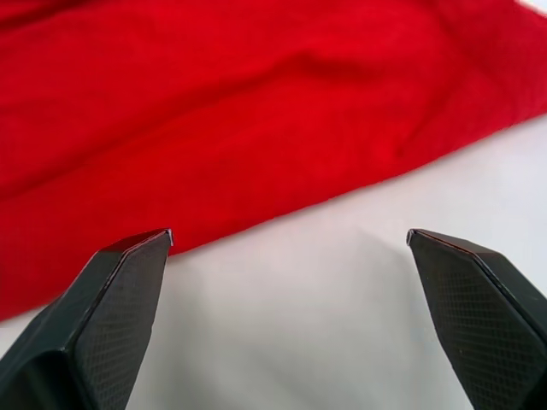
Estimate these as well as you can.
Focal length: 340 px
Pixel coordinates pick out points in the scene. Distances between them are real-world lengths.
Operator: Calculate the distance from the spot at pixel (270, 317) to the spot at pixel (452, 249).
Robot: 5.8 cm
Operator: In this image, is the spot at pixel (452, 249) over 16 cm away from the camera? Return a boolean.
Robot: false
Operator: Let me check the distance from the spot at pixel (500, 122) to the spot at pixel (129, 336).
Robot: 14.8 cm
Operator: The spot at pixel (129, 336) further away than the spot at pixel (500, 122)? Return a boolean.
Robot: false
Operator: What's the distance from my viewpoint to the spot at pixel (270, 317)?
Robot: 10.8 cm
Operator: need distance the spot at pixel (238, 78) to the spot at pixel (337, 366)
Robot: 11.5 cm
